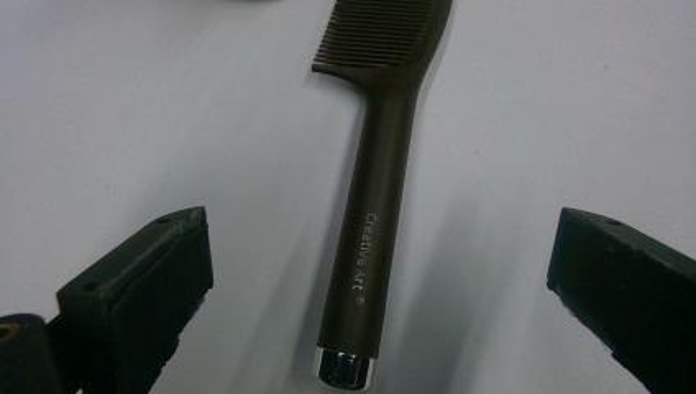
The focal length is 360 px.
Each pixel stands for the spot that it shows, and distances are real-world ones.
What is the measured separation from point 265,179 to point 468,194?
0.263 feet

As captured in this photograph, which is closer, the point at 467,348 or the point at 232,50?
the point at 467,348

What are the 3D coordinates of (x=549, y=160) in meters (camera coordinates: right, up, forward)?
(0.081, 0.015, 0.142)

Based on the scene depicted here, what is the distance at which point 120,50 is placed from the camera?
0.162 meters

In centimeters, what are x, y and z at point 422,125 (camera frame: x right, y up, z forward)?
(3.1, 3.0, 14.8)

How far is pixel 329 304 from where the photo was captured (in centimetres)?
11.0

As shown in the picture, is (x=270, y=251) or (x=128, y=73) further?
(x=128, y=73)

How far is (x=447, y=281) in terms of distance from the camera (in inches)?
5.09

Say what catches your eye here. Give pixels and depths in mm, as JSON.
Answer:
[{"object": "dark brown plastic comb", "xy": [375, 204], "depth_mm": 119}]

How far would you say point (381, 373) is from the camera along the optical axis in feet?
0.396

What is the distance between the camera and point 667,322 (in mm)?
63

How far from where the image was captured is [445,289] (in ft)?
0.421

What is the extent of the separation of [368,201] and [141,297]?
0.073 m

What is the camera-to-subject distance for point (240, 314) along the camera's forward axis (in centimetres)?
12.7

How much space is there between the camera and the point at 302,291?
0.424 ft

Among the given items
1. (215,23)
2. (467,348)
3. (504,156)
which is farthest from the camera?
(215,23)

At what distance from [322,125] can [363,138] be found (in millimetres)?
25

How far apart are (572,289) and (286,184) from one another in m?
0.100
